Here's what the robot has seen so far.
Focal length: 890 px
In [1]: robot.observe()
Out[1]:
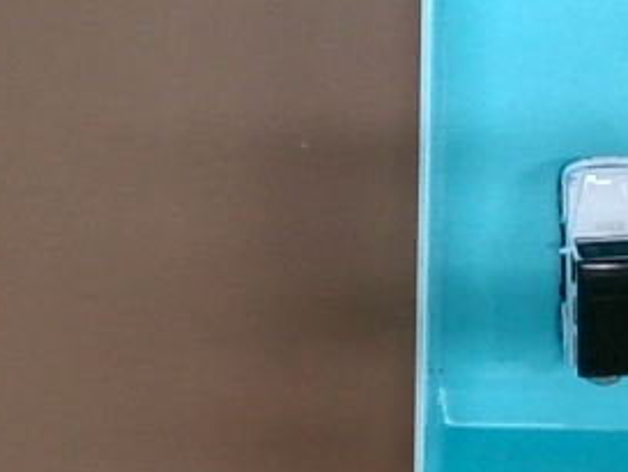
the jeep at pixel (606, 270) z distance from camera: 47.1 cm
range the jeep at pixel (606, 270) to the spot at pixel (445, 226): 10.5 cm
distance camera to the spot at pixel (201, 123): 53.9 cm
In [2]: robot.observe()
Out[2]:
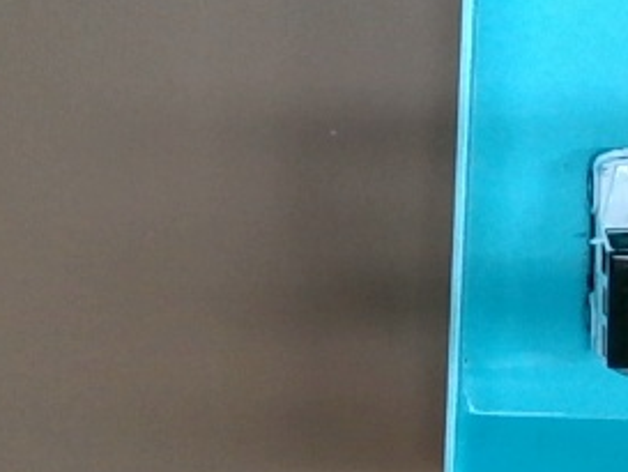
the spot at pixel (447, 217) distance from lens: 53.4 cm
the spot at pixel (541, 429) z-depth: 55.2 cm
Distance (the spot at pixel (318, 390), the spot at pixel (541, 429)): 14.5 cm
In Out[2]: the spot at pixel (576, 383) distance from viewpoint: 55.4 cm
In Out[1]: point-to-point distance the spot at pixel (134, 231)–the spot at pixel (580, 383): 29.4 cm
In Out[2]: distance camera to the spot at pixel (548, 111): 50.6 cm
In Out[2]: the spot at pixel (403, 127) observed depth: 52.1 cm
